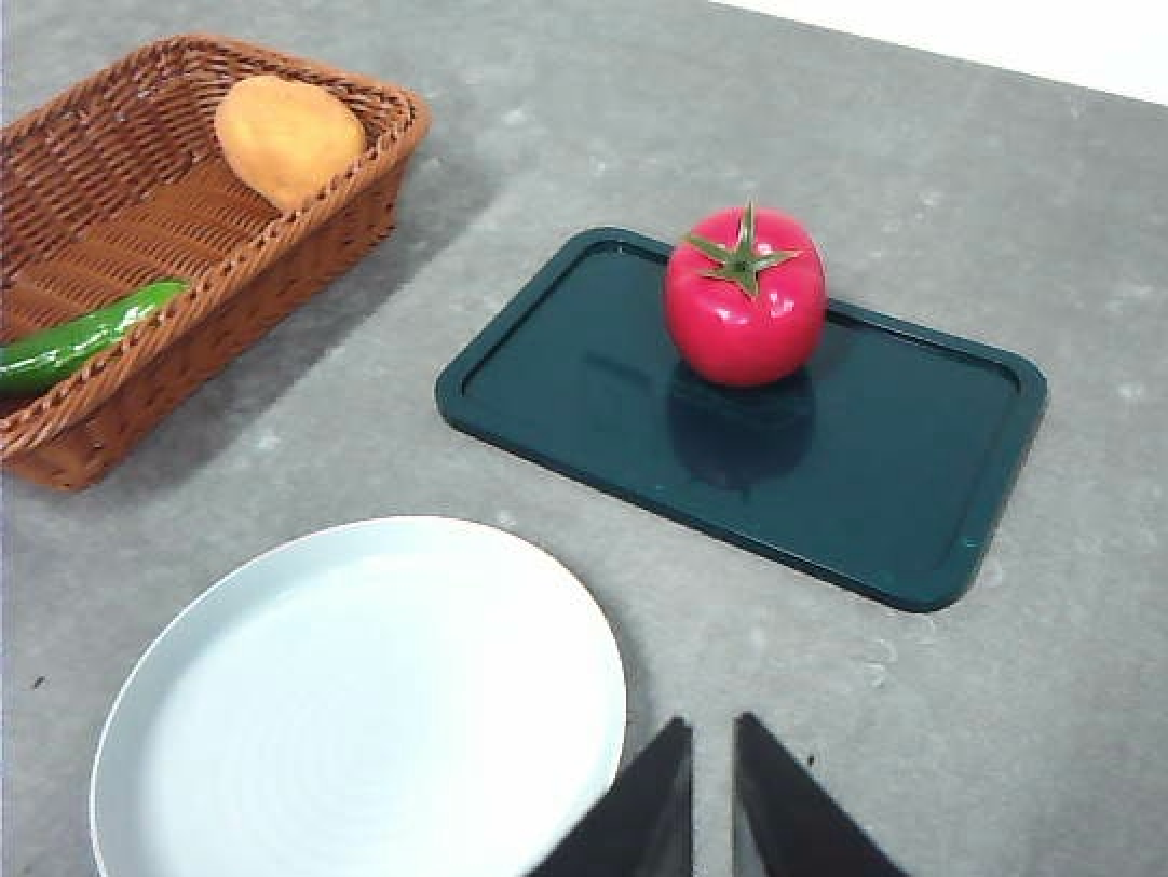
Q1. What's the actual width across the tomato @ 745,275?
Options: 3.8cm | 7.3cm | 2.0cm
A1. 7.3cm

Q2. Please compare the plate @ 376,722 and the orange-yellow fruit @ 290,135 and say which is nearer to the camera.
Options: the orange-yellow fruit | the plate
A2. the plate

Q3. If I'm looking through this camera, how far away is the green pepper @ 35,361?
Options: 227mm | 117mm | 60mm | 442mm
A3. 442mm

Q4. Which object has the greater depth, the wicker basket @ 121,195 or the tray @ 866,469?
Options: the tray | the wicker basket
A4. the wicker basket

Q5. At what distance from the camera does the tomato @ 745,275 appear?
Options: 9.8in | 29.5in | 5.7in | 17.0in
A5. 17.0in

